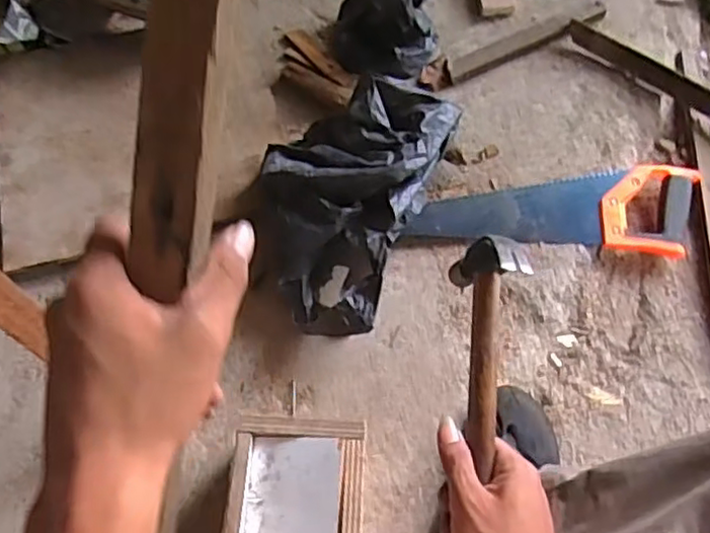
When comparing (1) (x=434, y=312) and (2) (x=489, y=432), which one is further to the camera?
(1) (x=434, y=312)

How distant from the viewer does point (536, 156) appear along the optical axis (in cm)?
88.0

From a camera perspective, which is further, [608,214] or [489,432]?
[608,214]

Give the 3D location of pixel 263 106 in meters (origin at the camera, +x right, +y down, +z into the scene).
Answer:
(-0.127, -0.223, 0.928)

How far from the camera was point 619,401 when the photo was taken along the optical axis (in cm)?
76.4

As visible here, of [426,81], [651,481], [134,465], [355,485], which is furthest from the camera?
[426,81]

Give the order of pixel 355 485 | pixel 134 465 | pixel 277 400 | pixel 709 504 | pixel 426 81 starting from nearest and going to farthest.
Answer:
pixel 134 465
pixel 709 504
pixel 355 485
pixel 277 400
pixel 426 81

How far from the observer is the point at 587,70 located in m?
0.941

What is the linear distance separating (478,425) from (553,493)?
0.510 ft

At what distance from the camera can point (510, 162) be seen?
87.7 centimetres

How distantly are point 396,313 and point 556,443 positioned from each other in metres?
0.229

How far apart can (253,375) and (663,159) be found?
615 millimetres

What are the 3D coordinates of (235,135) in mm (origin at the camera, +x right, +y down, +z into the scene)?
(-163, -179, 908)

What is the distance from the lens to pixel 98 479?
253 millimetres

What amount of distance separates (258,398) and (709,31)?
843 millimetres

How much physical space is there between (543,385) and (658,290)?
0.199 m

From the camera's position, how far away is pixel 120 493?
253mm

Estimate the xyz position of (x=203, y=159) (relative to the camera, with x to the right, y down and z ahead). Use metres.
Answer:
(-0.062, -0.044, 0.272)

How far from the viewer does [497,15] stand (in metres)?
1.003

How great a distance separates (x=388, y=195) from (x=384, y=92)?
4.81 inches

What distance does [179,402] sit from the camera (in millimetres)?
270

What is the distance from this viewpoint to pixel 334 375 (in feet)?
2.474
